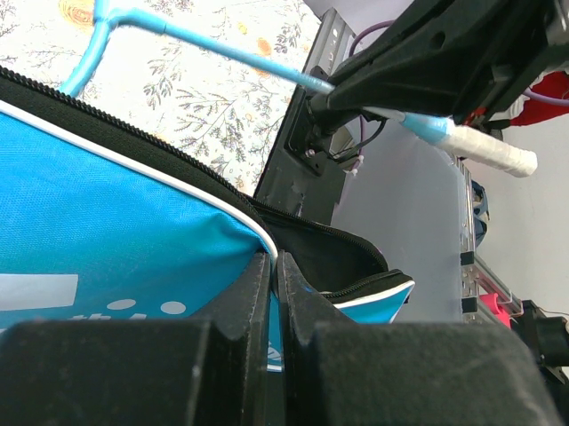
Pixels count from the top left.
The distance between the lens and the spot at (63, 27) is 30.8 cm.
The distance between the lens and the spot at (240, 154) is 40.3 cm.
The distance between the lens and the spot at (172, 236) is 12.4 cm.
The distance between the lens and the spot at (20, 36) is 28.1 cm.
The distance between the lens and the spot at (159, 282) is 13.7 cm.
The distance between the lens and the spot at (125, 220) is 11.7 cm.
